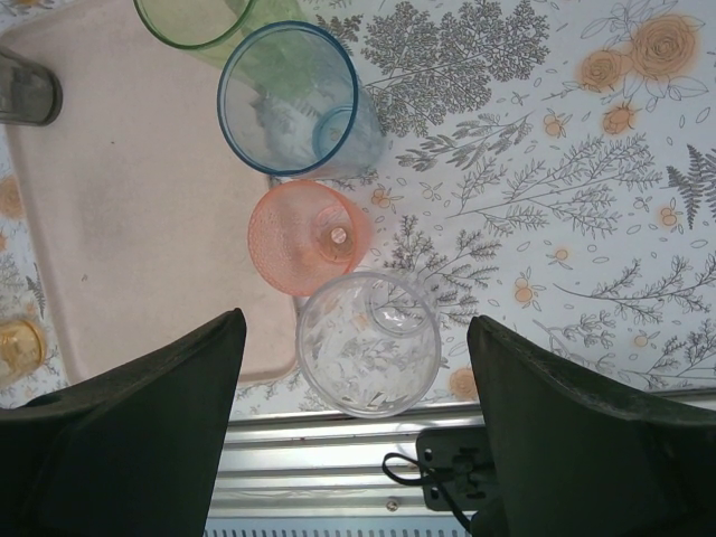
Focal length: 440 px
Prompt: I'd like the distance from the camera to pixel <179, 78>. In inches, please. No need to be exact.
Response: I'd say 16 inches.

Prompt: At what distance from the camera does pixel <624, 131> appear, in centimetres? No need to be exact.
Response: Its depth is about 33 centimetres.

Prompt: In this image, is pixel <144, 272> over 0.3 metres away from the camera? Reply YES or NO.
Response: YES

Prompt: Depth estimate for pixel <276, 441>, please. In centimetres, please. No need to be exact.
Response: The camera is 42 centimetres from pixel <276, 441>.

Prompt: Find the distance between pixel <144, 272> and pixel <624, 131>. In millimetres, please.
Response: approx 437 millimetres

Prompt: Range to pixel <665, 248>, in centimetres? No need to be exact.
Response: About 33 centimetres from the camera.

